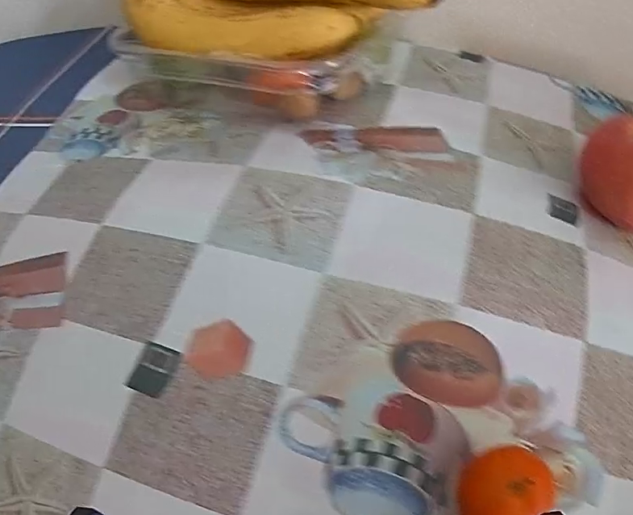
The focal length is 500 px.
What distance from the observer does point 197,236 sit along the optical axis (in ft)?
0.848

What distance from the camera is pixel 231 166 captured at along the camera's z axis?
291 mm

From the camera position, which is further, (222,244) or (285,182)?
(285,182)

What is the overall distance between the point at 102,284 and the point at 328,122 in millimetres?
173

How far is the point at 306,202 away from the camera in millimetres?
269

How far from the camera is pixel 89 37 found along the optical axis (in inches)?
17.34

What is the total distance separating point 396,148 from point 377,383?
0.154 m

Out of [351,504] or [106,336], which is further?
[106,336]

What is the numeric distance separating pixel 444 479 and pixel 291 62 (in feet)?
0.745

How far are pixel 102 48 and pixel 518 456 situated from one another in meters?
0.472

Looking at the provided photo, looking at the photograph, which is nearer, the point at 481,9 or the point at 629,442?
the point at 629,442

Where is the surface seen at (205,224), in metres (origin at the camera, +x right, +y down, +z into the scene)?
(-0.059, -0.019, 0.262)

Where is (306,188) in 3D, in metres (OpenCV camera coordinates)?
(-0.005, -0.039, 0.275)

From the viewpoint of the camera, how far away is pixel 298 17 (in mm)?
280

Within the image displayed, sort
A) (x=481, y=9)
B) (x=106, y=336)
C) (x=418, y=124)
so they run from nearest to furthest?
(x=106, y=336) < (x=418, y=124) < (x=481, y=9)

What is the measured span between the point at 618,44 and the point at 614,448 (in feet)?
1.011

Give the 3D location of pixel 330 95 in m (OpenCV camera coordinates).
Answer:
(0.009, -0.111, 0.326)

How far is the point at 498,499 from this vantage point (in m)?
0.151

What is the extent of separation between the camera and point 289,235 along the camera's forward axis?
256mm

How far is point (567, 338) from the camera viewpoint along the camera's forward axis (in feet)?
0.704

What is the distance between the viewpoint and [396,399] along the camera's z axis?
0.203m

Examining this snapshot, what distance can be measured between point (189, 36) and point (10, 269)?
17.8 centimetres

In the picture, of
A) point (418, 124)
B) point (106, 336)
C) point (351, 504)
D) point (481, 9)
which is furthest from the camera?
point (481, 9)
